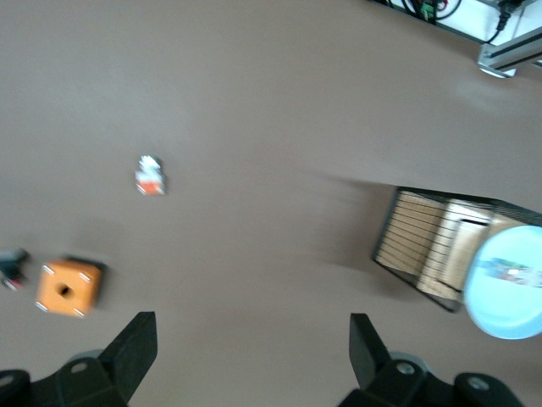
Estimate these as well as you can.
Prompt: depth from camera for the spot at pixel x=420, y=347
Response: 0.707 m

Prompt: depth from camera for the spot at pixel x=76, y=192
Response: 0.582 m

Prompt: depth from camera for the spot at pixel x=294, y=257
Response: 0.646 m

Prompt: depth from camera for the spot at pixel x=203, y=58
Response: 0.578 m

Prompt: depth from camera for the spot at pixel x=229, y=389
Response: 0.666 m

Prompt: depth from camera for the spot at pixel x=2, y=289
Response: 0.588 m

